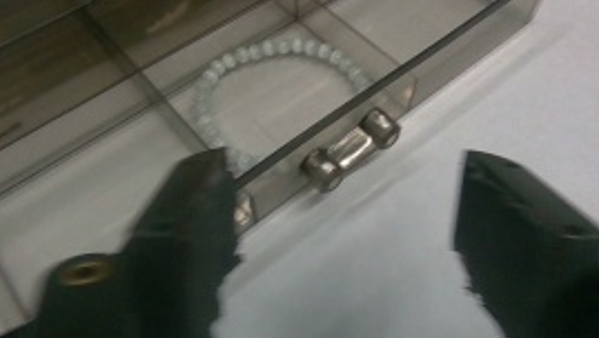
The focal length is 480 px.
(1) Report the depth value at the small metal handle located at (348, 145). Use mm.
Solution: 154 millimeters
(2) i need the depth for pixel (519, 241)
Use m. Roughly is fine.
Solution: 0.08 meters
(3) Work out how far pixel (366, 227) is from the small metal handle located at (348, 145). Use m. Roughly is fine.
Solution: 0.03 meters
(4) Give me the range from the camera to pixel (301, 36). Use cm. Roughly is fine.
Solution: 20 centimeters
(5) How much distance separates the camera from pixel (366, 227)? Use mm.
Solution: 156 millimeters
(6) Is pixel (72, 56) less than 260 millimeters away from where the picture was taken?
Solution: Yes
